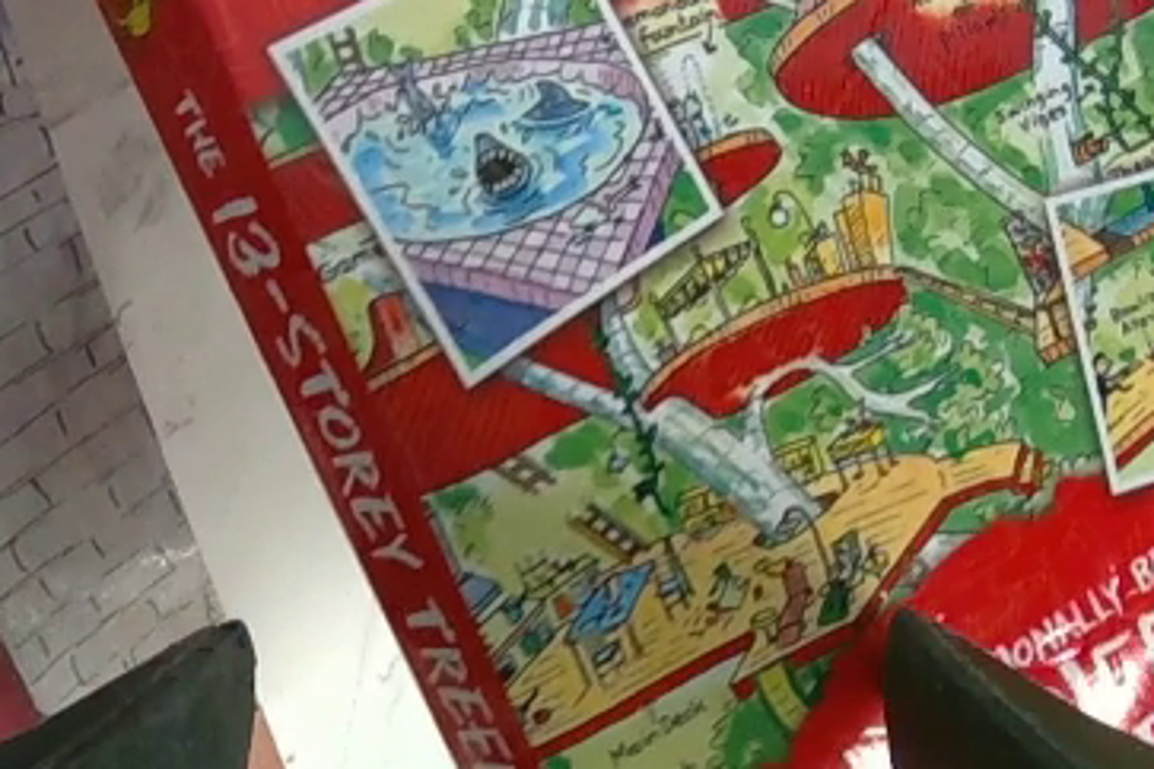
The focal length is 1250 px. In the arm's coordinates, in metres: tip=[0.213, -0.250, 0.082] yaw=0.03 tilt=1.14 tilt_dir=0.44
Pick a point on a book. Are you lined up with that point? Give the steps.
Book: pixel (767, 176)
Spot straight below the gripper: (563, 657)
Error right in the picture ≈ 0.020 m
Error up in the picture ≈ 0.054 m
Picture right, in the arm's axes = (cos(yaw), sin(yaw)) = (cos(0.03), sin(0.03)) = (1.000, 0.030)
Picture up, in the arm's axes = (-sin(yaw), cos(yaw)) = (-0.030, 1.000)
Move = error right × picture right + error up × picture up = 0.020 × (1.000, 0.030) + 0.054 × (-0.030, 1.000) = (0.018, 0.055) m
Target = tip + move = (0.213, -0.250) + (0.018, 0.055) = (0.231, -0.195) m
Distance to move = √(0.018² + 0.055²) = 0.058 m
Lined up (within 0.02 m)? 0.058 ≥ 0.02, so no
